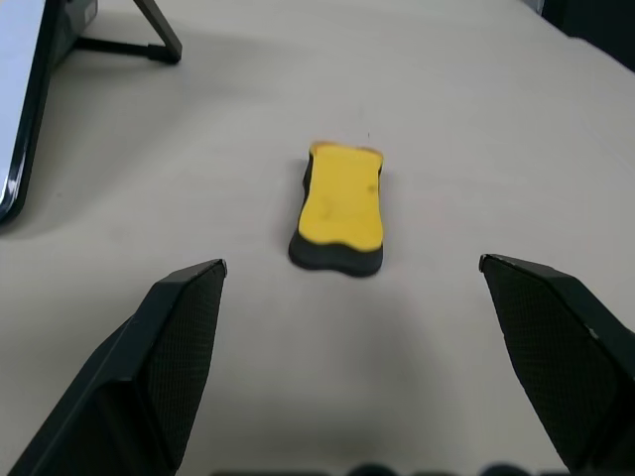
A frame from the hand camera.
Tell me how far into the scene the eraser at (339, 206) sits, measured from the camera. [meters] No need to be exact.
0.17 meters
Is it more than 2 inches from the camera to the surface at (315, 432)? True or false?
true
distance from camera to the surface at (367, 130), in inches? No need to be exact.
9 inches
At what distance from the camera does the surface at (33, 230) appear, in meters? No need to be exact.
0.16 meters
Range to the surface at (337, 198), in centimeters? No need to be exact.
18 centimeters
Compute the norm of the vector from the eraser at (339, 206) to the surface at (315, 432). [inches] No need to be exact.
4 inches
